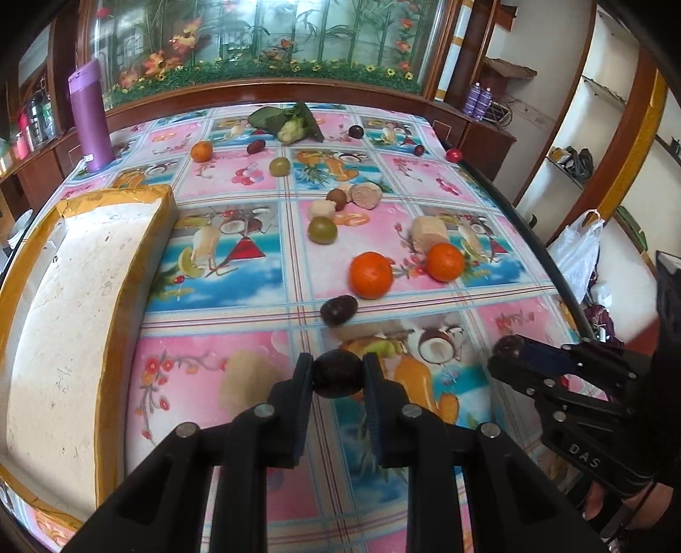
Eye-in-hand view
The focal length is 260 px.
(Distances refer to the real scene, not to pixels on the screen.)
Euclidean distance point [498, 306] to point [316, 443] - 205 mm
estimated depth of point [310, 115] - 332 mm
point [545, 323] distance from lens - 220 mm
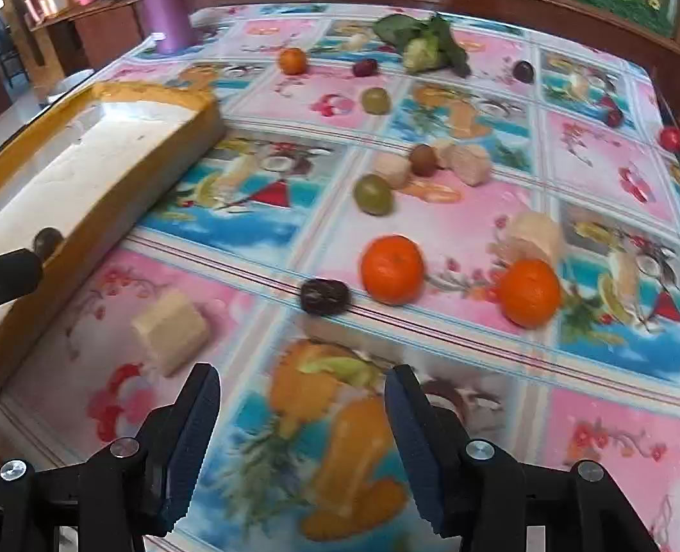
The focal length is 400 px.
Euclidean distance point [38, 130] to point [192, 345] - 304 mm
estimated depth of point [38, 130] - 286 mm
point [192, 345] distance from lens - 184 mm
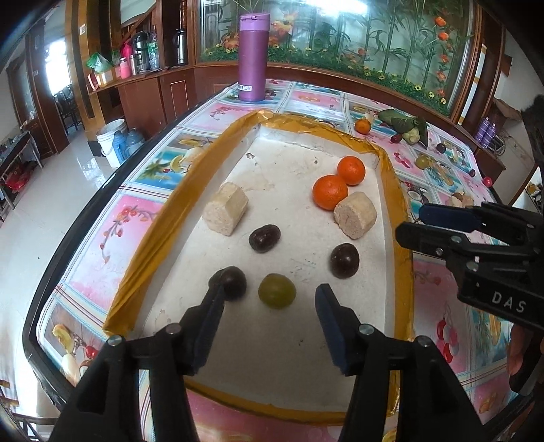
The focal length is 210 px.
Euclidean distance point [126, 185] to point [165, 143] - 94 mm
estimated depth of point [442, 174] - 301 mm
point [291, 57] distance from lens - 902 mm
